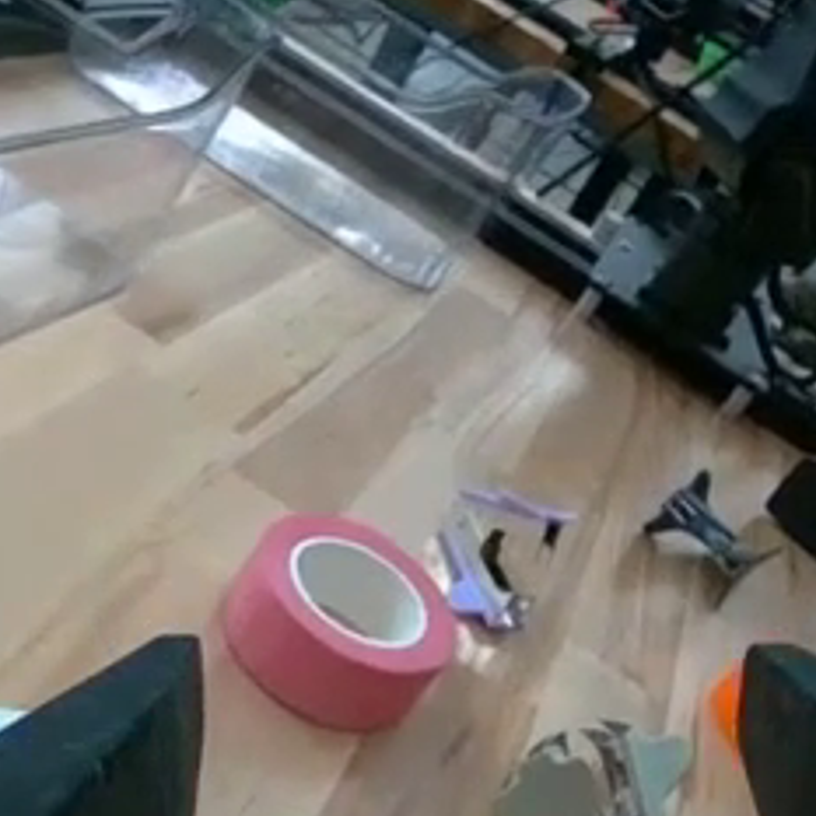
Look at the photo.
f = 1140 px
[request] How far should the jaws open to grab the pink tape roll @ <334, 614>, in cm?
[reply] 6.1
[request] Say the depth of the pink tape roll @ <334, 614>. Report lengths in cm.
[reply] 32.1
